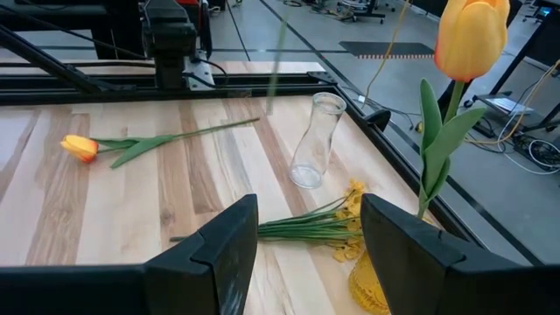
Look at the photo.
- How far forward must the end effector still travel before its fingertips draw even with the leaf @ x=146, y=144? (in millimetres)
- To be level with the leaf @ x=146, y=144, the gripper must still advance 339mm.
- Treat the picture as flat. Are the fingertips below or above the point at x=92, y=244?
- The fingertips appear above the point at x=92, y=244 in the picture.
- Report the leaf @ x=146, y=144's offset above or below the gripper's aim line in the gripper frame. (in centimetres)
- The TCP, moving up or down in the gripper's frame to center on the leaf @ x=146, y=144, needs to go 8cm down.
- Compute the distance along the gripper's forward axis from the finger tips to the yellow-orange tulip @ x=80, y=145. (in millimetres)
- Counting only the direction the gripper points, the yellow-orange tulip @ x=80, y=145 is ahead of the jaw tips by 284mm.
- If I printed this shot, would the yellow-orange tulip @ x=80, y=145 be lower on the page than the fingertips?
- No.
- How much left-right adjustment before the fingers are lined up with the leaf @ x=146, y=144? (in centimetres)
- To be in line with the leaf @ x=146, y=144, the fingertips should slide 24cm left.
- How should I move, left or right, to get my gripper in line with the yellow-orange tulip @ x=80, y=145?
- To grasp the yellow-orange tulip @ x=80, y=145, the jaws have to slide left.
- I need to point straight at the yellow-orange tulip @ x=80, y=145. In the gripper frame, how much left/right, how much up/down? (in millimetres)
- Aligning the claw with the yellow-orange tulip @ x=80, y=145 in the gripper's own frame takes 302mm left and 67mm down.
